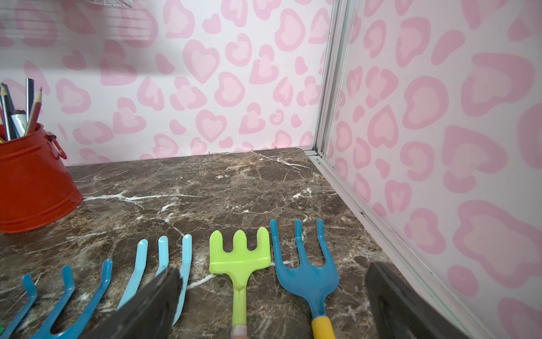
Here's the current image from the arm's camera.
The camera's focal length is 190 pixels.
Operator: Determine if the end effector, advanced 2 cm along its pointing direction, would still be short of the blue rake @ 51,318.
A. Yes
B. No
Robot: A.
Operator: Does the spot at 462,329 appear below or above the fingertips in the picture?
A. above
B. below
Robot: B.
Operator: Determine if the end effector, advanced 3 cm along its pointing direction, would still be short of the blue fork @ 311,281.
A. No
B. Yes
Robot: B.
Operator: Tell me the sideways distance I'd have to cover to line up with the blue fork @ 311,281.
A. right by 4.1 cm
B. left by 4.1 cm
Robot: A.
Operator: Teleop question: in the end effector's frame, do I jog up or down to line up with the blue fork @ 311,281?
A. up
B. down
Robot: B.
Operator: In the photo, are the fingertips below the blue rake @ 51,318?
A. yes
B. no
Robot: B.
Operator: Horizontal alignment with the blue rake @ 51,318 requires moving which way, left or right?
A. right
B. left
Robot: B.
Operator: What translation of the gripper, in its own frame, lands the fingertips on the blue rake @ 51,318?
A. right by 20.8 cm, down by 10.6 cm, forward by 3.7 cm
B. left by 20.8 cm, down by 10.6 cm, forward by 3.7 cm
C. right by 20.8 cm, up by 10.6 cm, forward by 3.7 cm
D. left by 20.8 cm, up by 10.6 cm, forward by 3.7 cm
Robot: B.
